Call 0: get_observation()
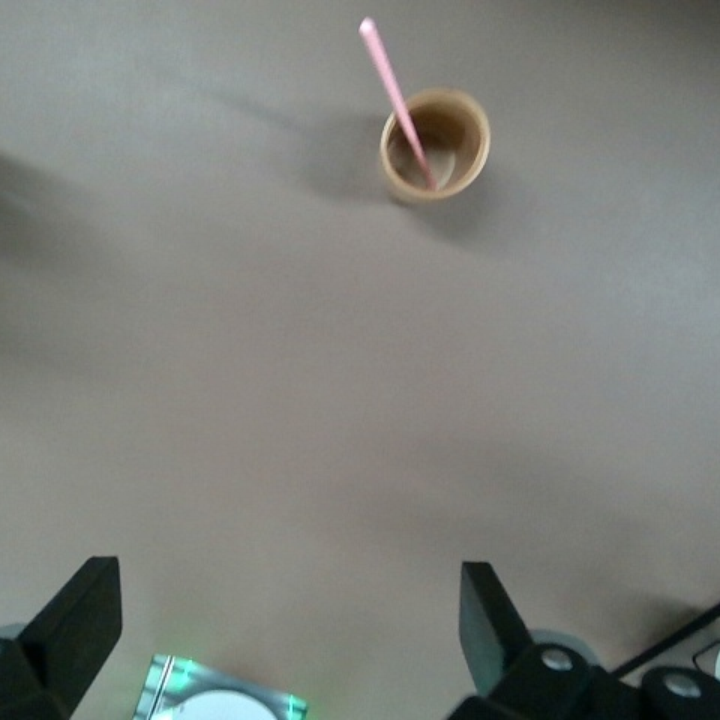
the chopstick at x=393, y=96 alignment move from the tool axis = 2.2 inches right and 8.6 inches up
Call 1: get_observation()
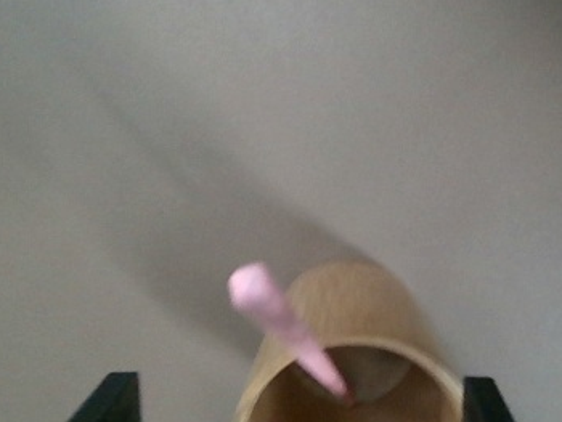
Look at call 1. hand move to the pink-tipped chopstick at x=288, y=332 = 0.1 inches left, 0.9 inches up and 0.6 inches back
